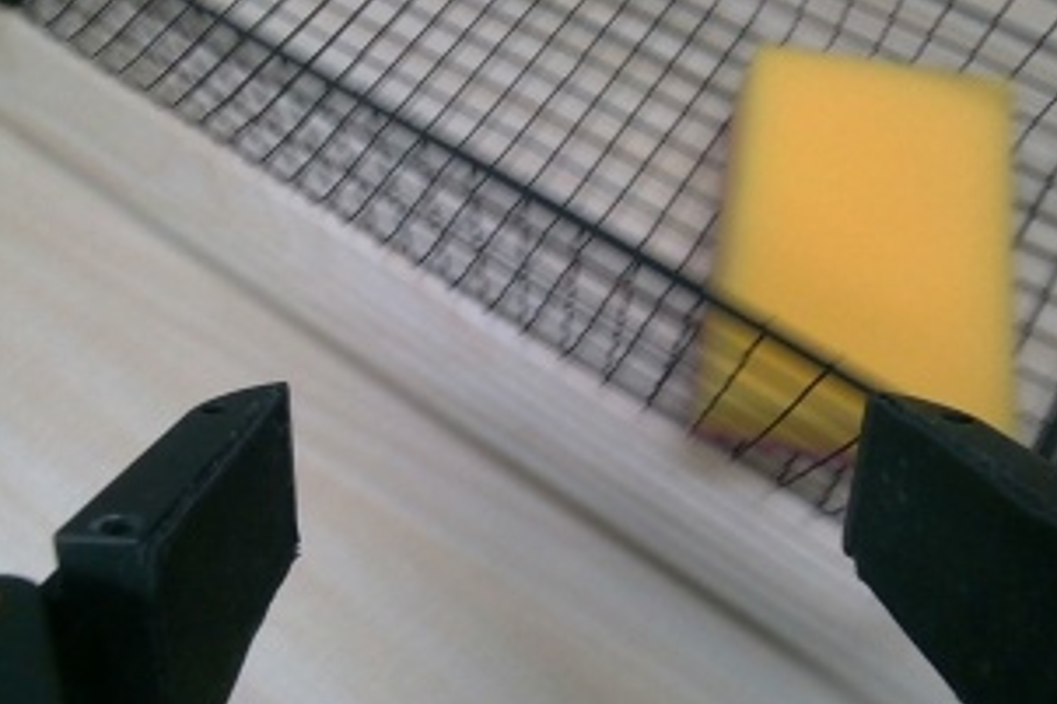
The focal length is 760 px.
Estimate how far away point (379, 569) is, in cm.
19.9
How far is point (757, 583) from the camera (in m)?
0.19
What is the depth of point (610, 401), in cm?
21.1
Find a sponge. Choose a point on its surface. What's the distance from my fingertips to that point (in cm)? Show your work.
Where the fingertips would meet: pixel (555, 415), depth ≈ 11.2 cm
Sponge: pixel (866, 267), depth ≈ 19.2 cm
Ahead = object depth − fingertip depth = 19.2 − 11.2 = 8.0 cm
Right of the fingertips ≈ 8.5 cm
Down from the fingertips ≈ -3.3 cm
Total distance = √(ahead² + right² + down²) = √(8.0² + 8.5² + (-3.3)²) = 12.1 cm
